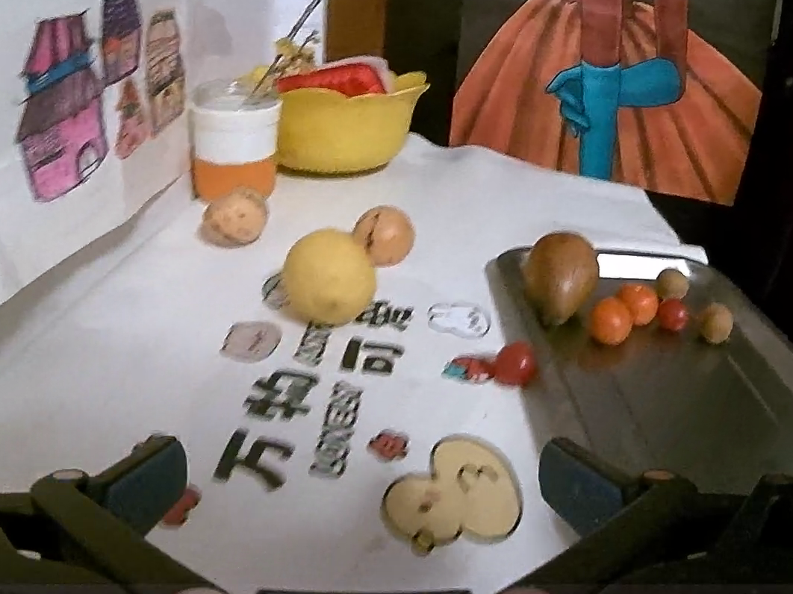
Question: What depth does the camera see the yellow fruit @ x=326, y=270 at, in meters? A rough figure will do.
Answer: The camera sees the yellow fruit @ x=326, y=270 at a depth of 0.31 m.

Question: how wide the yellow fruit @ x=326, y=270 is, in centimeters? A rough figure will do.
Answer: The physical width of the yellow fruit @ x=326, y=270 comes out to 5 cm.

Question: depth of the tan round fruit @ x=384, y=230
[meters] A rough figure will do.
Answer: Seen from the camera, the tan round fruit @ x=384, y=230 lies at a depth of 0.40 m.

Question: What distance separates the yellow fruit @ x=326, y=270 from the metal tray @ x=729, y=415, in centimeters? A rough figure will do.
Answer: Straight-line distance, the yellow fruit @ x=326, y=270 to the metal tray @ x=729, y=415: 25 cm.

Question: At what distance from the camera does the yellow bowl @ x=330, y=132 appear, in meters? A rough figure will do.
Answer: In camera coordinates, the yellow bowl @ x=330, y=132 has a depth of 0.53 m.

